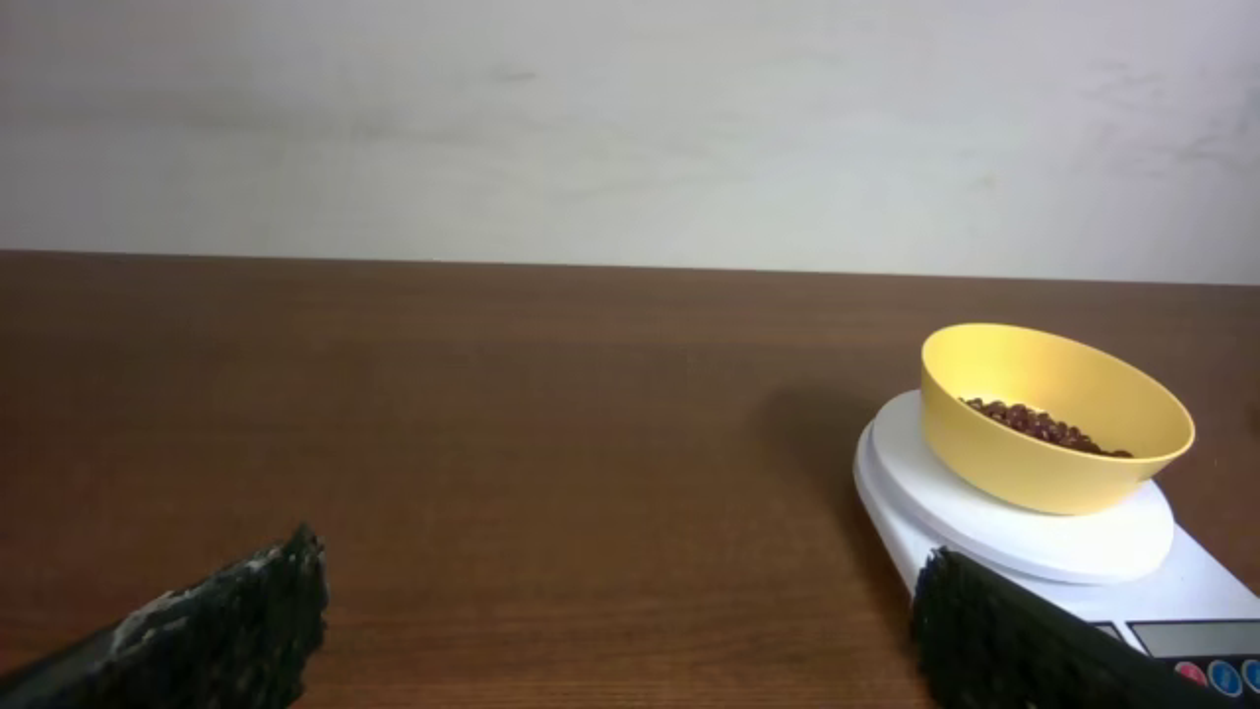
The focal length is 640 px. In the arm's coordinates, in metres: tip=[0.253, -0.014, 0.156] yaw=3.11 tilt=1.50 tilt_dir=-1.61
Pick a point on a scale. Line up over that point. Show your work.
Scale: at (1109, 562)
Where the gripper would land: below the picture
Offset right in the picture ~ 0.222 m
Offset up in the picture ~ 0.133 m
Picture right, in the arm's axes = (cos(yaw), sin(yaw)) = (cos(3.11), sin(3.11)) = (-1.000, 0.032)
Picture up, in the arm's axes = (-sin(yaw), cos(yaw)) = (-0.032, -1.000)
Move = offset right * picture right + offset up * picture up = 0.222 * (-1.000, 0.032) + 0.133 * (-0.032, -1.000) = (-0.226, -0.126) m
Goal = tip + move = (0.253, -0.014) + (-0.226, -0.126) = (0.027, -0.140) m
Distance to move = sqrt((-0.226)**2 + (-0.126)**2) = 0.259 m
Lined up already (within 0.02 m)? 0.259 >= 0.02, so no
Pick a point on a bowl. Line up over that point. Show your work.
Bowl: at (1016, 365)
Where the gripper would land: below the picture
Offset right in the picture ~ 0.227 m
Offset up in the picture ~ 0.246 m
Picture right, in the arm's axes = (cos(yaw), sin(yaw)) = (cos(3.11), sin(3.11)) = (-1.000, 0.032)
Picture up, in the arm's axes = (-sin(yaw), cos(yaw)) = (-0.032, -1.000)
Move = offset right * picture right + offset up * picture up = 0.227 * (-1.000, 0.032) + 0.246 * (-0.032, -1.000) = (-0.235, -0.239) m
Goal = tip + move = (0.253, -0.014) + (-0.235, -0.239) = (0.018, -0.253) m
Distance to move = sqrt((-0.235)**2 + (-0.239)**2) = 0.335 m
Lined up already (within 0.02 m)? 0.335 >= 0.02, so no
